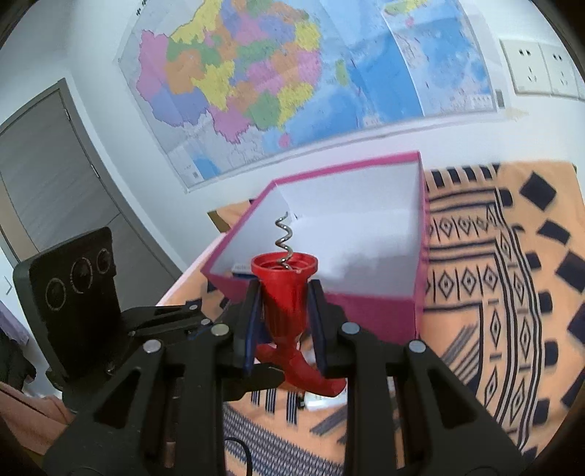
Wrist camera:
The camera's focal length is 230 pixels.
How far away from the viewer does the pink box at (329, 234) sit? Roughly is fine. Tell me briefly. 405mm or so.
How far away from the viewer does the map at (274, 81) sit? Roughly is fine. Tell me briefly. 351mm or so.
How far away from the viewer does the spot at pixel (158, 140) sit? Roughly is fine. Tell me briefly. 671mm or so.
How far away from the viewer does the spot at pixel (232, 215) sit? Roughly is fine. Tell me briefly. 638mm or so.
